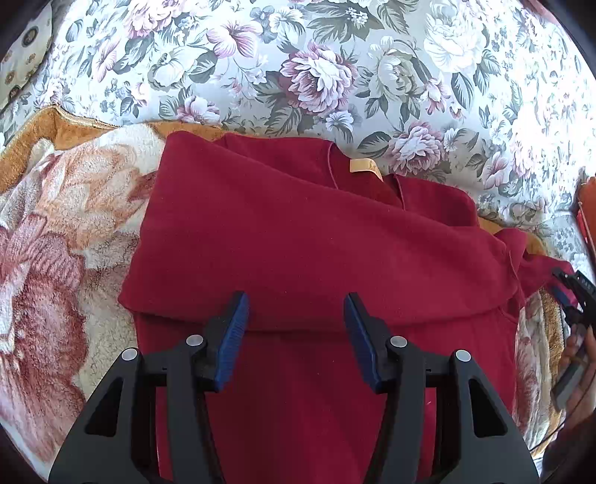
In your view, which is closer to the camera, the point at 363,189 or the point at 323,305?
the point at 323,305

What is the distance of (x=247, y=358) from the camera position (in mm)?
115

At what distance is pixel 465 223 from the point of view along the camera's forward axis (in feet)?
0.695

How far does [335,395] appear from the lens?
11.3 centimetres

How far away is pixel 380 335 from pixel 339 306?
0.171ft

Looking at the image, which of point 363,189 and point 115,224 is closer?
point 115,224

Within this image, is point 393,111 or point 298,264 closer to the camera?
point 298,264

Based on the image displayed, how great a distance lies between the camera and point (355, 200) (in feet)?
0.557

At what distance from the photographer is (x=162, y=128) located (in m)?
0.209

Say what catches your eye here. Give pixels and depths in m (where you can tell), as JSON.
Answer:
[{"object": "floral sofa upholstery", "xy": [335, 66], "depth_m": 0.191}, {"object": "fleece blanket", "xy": [63, 231]}, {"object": "dark red garment", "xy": [298, 238], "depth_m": 0.145}]

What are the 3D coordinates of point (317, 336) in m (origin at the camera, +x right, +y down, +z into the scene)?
(0.013, 0.055, 0.130)

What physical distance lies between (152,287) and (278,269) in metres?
0.076

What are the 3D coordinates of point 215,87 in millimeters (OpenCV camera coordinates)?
(-91, -180, 207)

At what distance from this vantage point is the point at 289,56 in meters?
0.186

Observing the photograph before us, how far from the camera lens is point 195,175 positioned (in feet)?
0.492

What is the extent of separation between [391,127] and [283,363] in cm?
26.6

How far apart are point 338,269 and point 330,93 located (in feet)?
0.638

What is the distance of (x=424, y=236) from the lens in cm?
16.7
